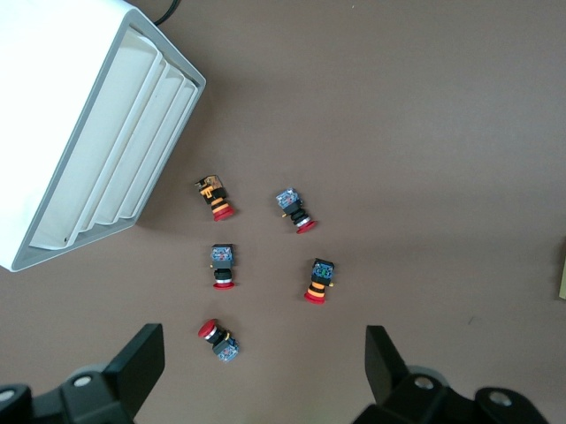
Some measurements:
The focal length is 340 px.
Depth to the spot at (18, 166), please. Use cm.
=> 31.9 cm
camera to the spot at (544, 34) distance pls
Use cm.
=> 57.1 cm
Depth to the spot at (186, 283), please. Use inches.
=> 25.0 in
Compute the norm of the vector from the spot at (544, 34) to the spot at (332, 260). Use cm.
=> 52.2 cm
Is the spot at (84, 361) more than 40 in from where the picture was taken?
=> no
